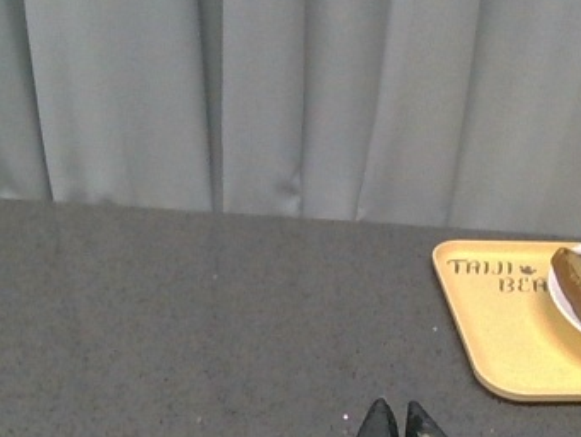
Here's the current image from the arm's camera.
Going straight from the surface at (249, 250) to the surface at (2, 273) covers 227 mm.
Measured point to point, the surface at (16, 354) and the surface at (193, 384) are 142 mm apart.
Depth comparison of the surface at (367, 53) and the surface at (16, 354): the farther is the surface at (367, 53).
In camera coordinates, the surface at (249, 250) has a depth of 678 mm.
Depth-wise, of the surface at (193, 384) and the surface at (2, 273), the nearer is the surface at (193, 384).
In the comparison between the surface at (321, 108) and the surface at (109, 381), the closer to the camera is the surface at (109, 381).
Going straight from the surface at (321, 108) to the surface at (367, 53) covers 68 mm.
